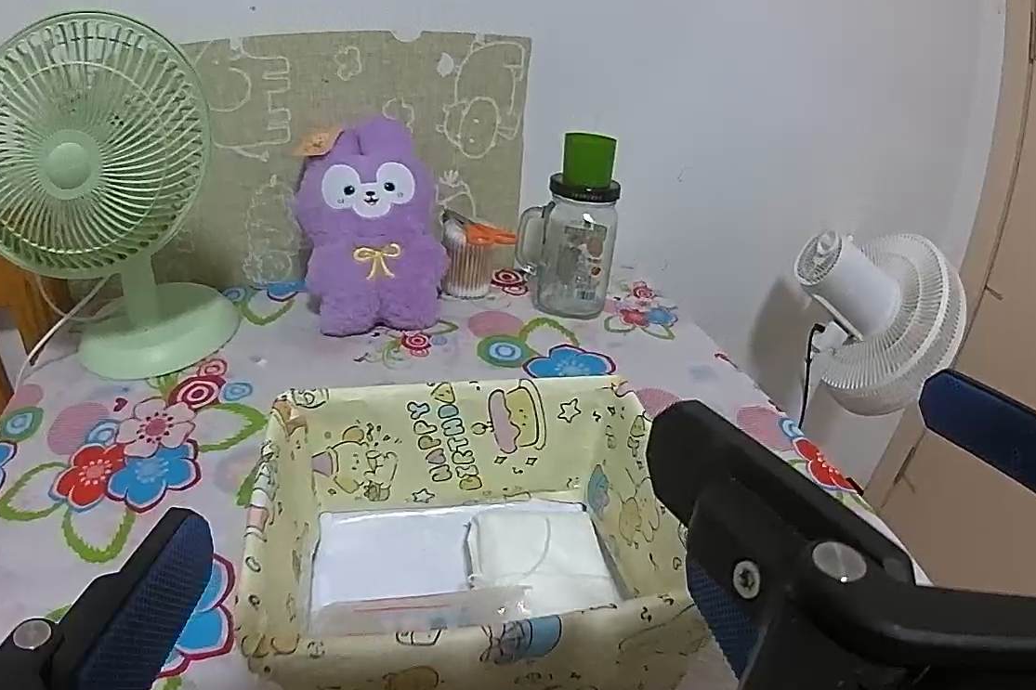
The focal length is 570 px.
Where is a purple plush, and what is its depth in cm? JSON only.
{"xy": [365, 198], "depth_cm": 52.6}
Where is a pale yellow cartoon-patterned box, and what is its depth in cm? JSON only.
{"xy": [567, 437], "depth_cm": 32.4}
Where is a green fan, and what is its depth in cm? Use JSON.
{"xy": [81, 127], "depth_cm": 31.9}
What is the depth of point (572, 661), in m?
0.19
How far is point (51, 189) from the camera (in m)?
0.33
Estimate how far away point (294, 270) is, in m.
0.65
